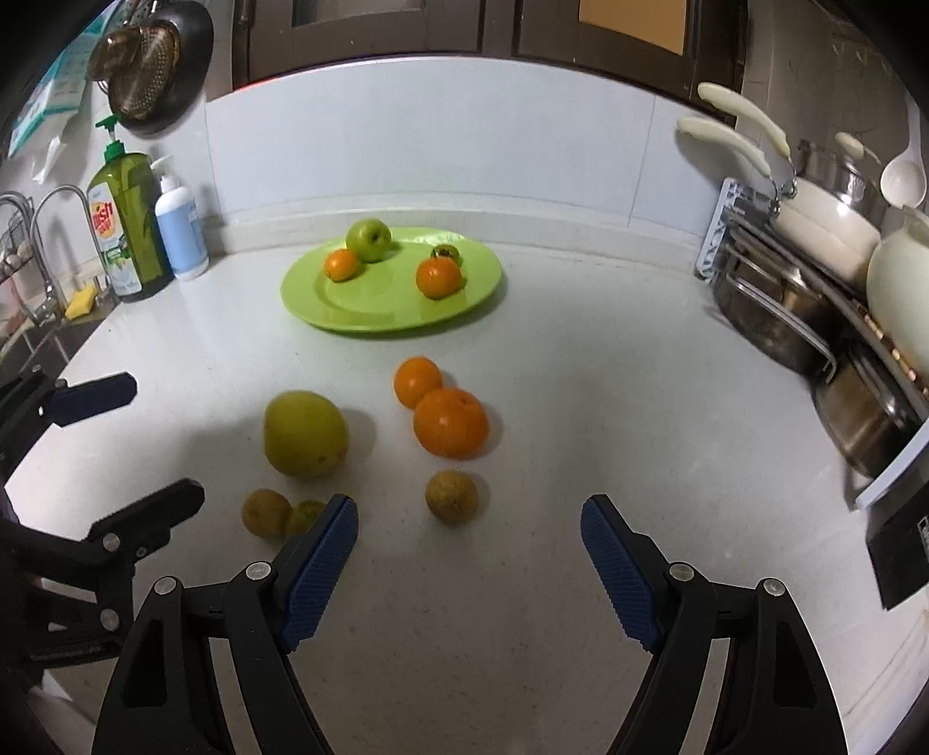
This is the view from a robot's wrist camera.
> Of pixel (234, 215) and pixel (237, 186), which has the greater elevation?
pixel (237, 186)
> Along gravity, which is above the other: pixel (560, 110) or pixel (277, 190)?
pixel (560, 110)
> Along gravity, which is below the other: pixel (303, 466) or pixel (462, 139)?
pixel (303, 466)
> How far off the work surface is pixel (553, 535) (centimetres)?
0.0 centimetres
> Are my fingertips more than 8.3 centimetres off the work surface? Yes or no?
no
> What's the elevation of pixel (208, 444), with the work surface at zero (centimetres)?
0.0 centimetres
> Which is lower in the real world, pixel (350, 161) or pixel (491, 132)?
pixel (350, 161)
